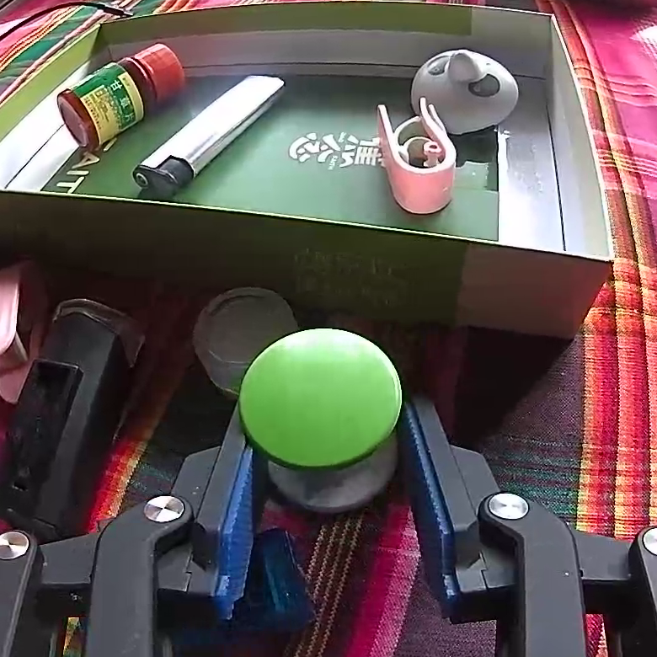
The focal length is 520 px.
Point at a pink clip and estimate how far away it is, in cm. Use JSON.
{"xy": [418, 149], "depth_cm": 17.9}
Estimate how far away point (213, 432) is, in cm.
13.1
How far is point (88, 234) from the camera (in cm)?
15.3
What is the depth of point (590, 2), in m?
0.304
